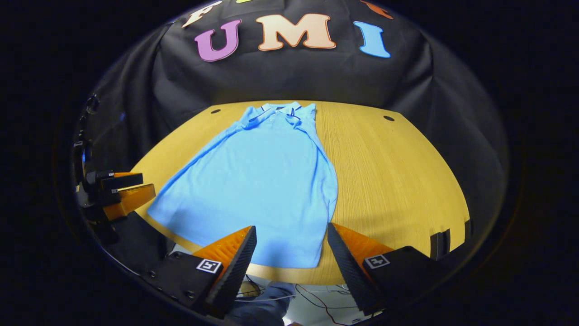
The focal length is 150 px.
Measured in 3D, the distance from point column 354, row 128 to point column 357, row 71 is 416 millimeters.
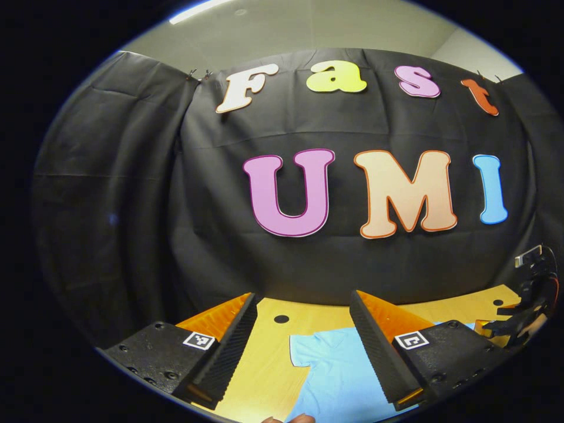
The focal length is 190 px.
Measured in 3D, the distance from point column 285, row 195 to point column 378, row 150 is 330 millimeters.
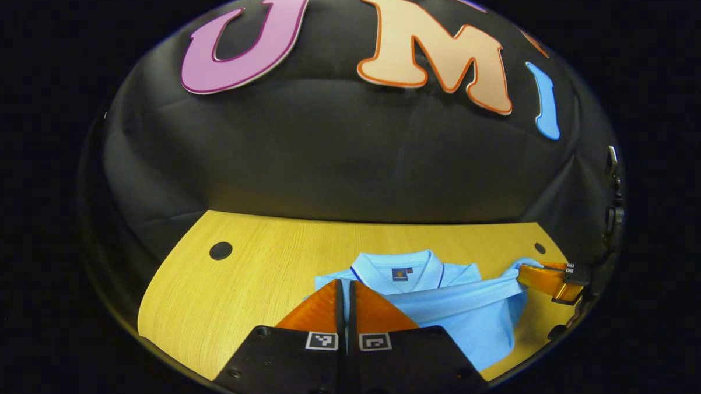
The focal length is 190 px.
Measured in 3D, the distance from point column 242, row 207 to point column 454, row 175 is 438 millimeters.
